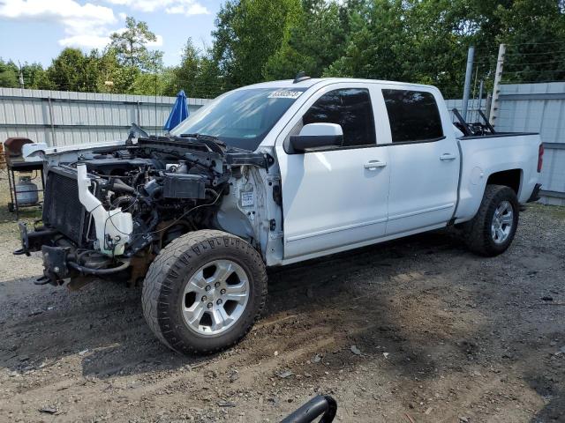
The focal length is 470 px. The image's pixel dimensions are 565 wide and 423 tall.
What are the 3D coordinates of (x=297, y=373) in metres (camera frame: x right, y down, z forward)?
(0.10, 1.13, 3.32)

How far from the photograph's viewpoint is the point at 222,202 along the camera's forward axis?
392 centimetres

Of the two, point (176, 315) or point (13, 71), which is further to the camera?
point (13, 71)

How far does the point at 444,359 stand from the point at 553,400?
73 centimetres

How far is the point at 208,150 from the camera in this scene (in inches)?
148

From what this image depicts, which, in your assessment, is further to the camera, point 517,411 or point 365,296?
point 365,296

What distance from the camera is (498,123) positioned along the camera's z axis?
35.6ft

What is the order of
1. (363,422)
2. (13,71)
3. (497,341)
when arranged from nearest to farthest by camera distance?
(363,422)
(497,341)
(13,71)

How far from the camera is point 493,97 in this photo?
10633 millimetres

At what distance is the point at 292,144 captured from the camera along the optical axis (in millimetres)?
3797

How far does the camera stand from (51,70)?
108ft

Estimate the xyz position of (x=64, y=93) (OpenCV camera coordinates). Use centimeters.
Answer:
(-622, -336, 1351)

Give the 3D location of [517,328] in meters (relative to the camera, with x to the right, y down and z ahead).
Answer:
(2.02, 1.00, 4.07)

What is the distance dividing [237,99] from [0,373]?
309 cm

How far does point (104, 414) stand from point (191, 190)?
1.58m

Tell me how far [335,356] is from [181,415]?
1217 millimetres

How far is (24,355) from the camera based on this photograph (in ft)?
11.6

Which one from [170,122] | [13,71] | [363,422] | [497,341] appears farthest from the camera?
[13,71]

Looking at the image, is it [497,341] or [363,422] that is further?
[497,341]

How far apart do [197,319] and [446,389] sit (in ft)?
5.82

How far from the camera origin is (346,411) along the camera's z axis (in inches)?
115

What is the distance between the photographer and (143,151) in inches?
177

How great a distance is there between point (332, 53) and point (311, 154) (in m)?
21.6
